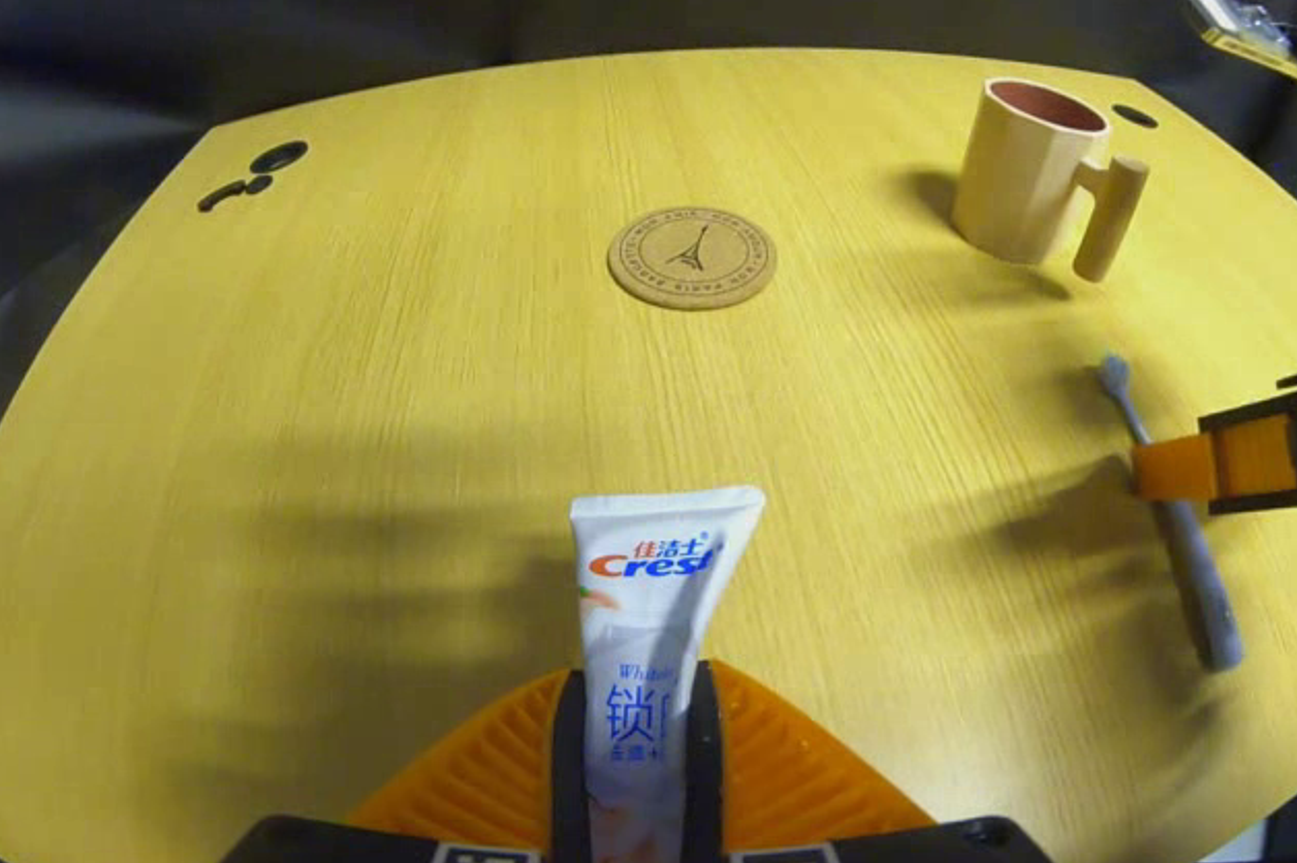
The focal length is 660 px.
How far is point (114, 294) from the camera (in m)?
0.365
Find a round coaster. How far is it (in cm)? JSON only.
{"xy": [690, 257], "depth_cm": 35.5}
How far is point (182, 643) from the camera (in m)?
0.209
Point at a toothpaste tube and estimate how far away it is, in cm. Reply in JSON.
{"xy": [657, 601], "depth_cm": 14.3}
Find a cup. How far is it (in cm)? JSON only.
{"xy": [1031, 170], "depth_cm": 29.4}
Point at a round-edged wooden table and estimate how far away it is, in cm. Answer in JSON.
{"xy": [317, 455], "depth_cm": 27.4}
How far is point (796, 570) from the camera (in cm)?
23.6
